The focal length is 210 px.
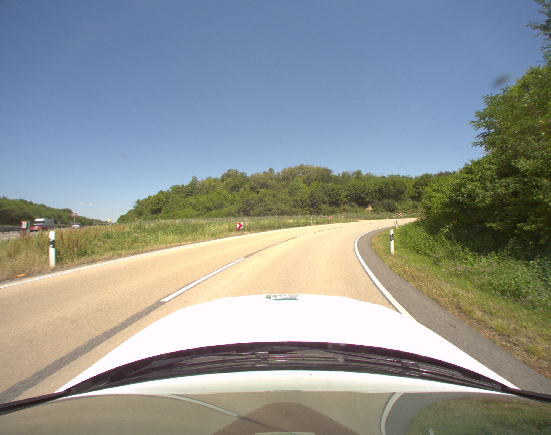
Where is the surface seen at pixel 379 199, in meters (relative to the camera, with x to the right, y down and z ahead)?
(32.88, -5.41, 67.80)

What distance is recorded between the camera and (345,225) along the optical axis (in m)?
26.8

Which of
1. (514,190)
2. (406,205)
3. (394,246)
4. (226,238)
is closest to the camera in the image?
(514,190)

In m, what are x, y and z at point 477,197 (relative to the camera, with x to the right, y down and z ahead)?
(6.49, -0.60, 6.76)

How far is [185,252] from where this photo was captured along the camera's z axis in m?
8.35

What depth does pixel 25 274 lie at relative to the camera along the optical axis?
5.00 m

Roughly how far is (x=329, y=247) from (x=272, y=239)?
4191 millimetres

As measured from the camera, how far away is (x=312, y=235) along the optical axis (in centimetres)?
1591

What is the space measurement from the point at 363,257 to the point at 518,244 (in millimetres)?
4203

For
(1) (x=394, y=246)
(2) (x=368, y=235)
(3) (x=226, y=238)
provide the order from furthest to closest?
(2) (x=368, y=235) > (3) (x=226, y=238) > (1) (x=394, y=246)

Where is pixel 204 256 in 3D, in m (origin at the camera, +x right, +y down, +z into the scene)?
(-2.69, 1.43, 7.41)

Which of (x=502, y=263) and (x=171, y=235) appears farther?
(x=171, y=235)

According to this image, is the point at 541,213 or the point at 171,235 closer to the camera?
the point at 541,213

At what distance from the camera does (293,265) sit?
20.6 ft

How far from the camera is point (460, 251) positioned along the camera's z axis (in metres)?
7.10

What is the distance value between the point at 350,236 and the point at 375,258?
7.50 m

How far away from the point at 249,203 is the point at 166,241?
55.1 metres

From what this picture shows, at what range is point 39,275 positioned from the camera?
491 cm

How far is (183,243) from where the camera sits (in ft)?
35.5

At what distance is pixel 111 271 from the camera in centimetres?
546

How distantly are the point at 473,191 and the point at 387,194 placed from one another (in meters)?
66.8

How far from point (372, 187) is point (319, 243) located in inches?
2498

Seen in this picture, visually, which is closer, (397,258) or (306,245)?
(397,258)
